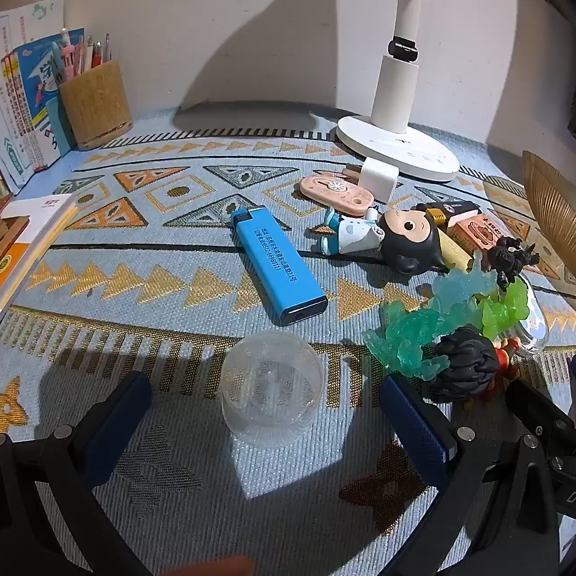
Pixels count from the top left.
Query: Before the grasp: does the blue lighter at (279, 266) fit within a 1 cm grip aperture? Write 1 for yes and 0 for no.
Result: 0
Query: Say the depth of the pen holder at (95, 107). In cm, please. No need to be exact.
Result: Maybe 25 cm.
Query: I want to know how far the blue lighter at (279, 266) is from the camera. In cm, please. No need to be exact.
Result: That's 14 cm.
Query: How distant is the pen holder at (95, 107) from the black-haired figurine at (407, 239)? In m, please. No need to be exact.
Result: roughly 0.40 m
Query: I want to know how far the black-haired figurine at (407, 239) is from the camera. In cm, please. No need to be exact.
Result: Close to 13 cm.
